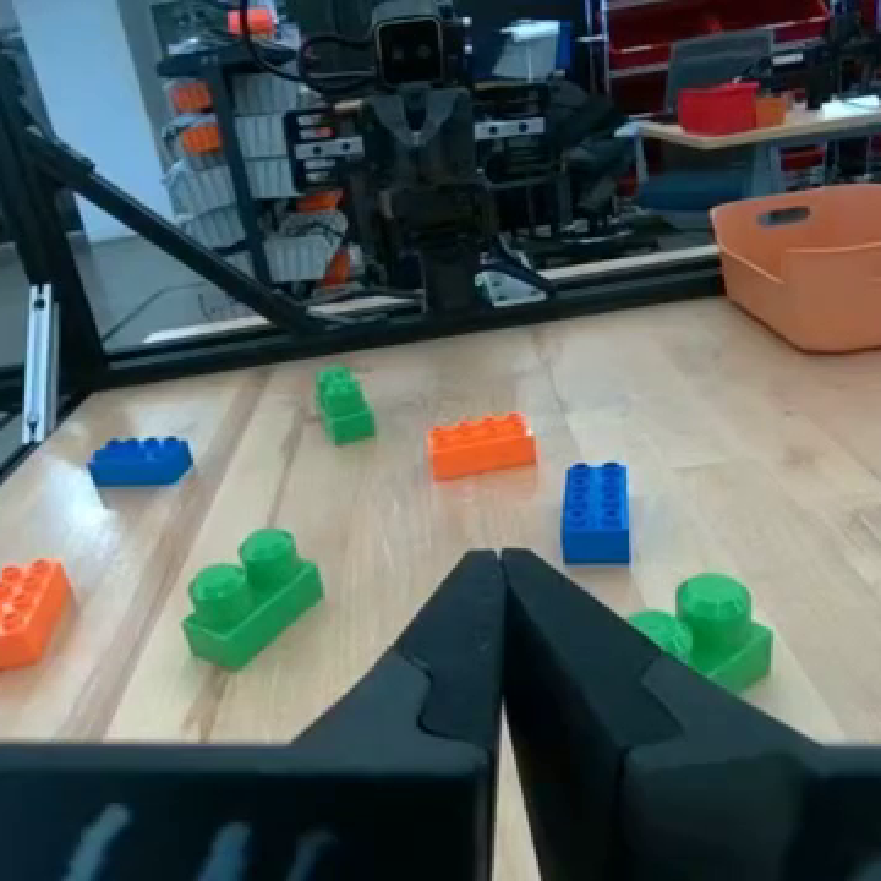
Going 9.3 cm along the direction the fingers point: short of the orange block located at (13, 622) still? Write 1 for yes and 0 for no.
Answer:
1
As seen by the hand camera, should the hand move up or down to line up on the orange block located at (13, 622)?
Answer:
down
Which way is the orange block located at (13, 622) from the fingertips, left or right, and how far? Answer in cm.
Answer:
left by 20.6
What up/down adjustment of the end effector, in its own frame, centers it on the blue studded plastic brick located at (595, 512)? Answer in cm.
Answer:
down by 11.0
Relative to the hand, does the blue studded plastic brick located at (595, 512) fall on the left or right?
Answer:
right
